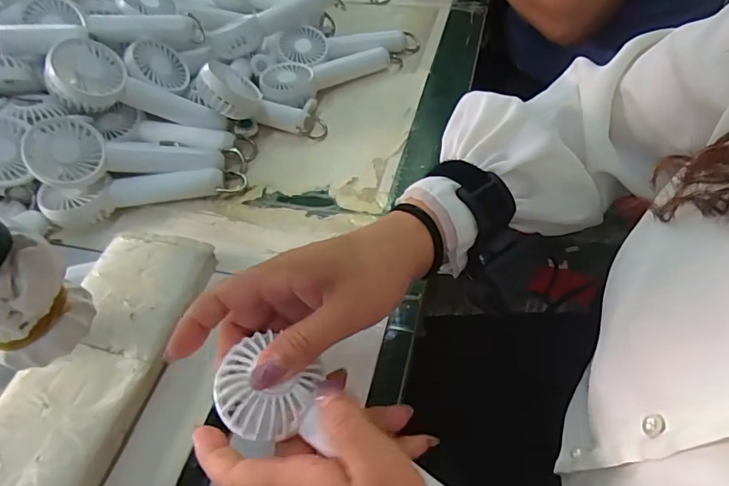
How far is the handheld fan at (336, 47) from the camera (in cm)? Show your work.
Endpoints: (265, 44), (417, 51)
Actual size ≈ 18.0 cm
Apparent size = sqrt((417 - 265)^2 + (51 - 44)^2) = 152 px
Focal length ≈ 480 px
Depth = focal length * actual size / apparent size = 480 * 18.0 / 152 = 56.8 cm
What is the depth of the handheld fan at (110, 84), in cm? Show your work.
Endpoints: (68, 39), (220, 129)
Actual size ≈ 16.7 cm
Apparent size = sqrt((220 - 68)^2 + (129 - 39)^2) = 177 px
Depth = focal length * actual size / apparent size = 480 * 16.7 / 177 = 45.3 cm
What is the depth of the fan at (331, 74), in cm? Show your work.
Endpoints: (258, 87), (388, 66)
Actual size ≈ 14.7 cm
Apparent size = sqrt((388 - 258)^2 + (87 - 66)^2) = 132 px
Depth = focal length * actual size / apparent size = 480 * 14.7 / 132 = 53.5 cm
